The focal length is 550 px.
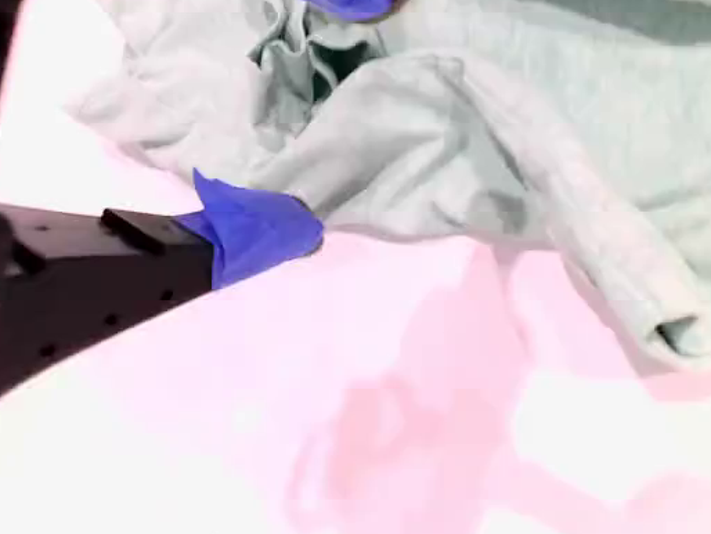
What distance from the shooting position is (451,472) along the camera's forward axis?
176 millimetres

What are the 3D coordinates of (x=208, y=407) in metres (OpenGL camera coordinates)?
(-0.063, -0.060, -0.231)

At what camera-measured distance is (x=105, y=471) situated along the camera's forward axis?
268 mm

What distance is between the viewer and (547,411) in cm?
15.9

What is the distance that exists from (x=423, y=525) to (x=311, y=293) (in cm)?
8.7

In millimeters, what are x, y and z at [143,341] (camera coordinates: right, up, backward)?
(-97, -34, -246)

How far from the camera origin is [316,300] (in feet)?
0.652

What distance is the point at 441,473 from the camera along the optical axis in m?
0.178

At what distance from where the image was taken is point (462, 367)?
0.172 m

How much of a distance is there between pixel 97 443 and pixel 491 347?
20.9 cm

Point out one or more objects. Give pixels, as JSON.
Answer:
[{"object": "tshirt", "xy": [556, 104]}]

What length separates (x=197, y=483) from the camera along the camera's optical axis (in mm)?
240

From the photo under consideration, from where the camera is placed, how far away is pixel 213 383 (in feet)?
0.747

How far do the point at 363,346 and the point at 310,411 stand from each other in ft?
0.117
